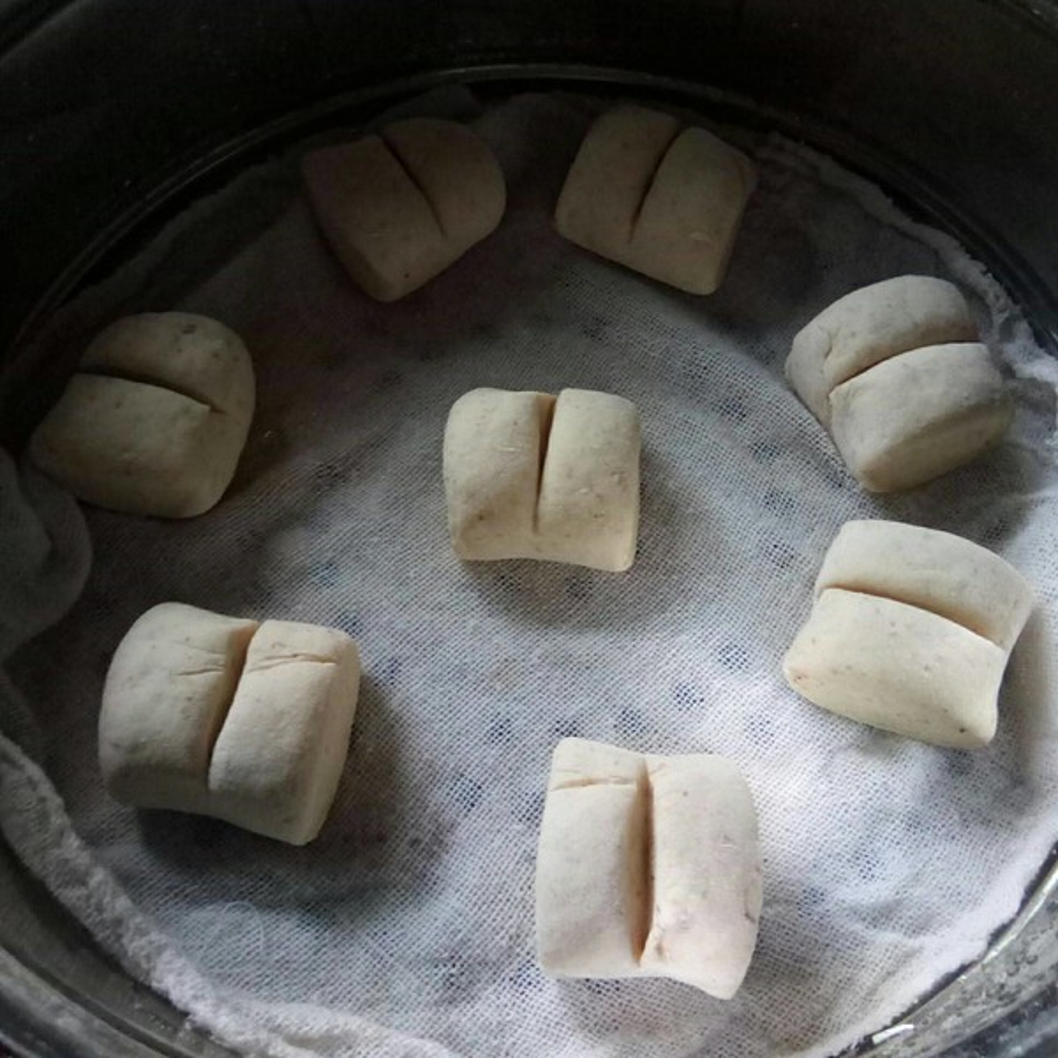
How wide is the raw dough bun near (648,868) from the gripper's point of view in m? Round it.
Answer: 0.05
